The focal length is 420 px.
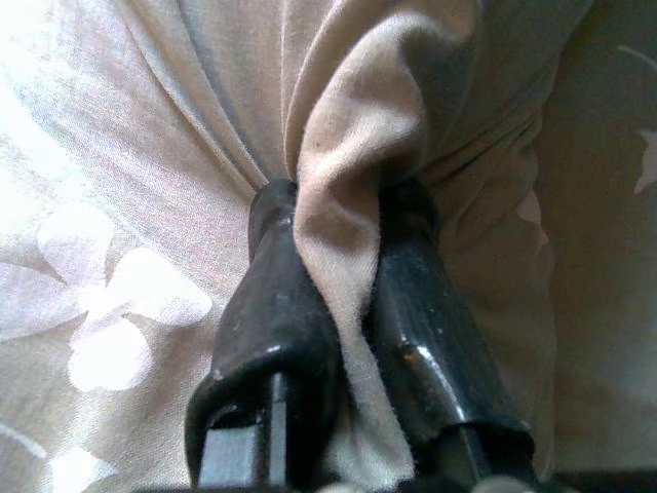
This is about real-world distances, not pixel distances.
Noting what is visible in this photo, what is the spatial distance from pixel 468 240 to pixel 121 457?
0.306 ft

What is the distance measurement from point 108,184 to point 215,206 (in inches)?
0.96

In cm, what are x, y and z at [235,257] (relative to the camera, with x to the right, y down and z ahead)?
(-2.1, 0.3, 9.3)

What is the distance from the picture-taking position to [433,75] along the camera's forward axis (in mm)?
63

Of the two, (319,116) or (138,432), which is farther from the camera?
(138,432)

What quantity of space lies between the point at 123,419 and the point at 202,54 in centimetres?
7.7

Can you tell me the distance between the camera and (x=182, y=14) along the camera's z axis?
0.273 ft

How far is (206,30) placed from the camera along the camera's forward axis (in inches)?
3.26

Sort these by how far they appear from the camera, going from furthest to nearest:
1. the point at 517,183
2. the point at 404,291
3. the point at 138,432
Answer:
the point at 517,183 → the point at 138,432 → the point at 404,291

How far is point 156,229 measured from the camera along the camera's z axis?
0.094m

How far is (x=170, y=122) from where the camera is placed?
9.2 cm

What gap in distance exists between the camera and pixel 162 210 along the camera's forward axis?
0.094 metres

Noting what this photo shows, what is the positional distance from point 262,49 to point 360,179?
4.0 cm

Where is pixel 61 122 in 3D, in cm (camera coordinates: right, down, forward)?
(-6.1, -2.7, 9.3)

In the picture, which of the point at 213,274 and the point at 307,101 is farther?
the point at 213,274

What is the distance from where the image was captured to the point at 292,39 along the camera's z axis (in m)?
0.071

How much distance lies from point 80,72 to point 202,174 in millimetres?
36

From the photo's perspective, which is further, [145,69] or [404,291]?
[145,69]

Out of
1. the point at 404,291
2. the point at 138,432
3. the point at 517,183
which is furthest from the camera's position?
the point at 517,183

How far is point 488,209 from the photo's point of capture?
0.349 feet

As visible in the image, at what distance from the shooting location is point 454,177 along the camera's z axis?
9.7 centimetres

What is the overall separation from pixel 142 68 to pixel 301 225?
61 mm

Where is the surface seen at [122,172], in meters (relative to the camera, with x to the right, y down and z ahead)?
(-0.047, -0.016, 0.093)
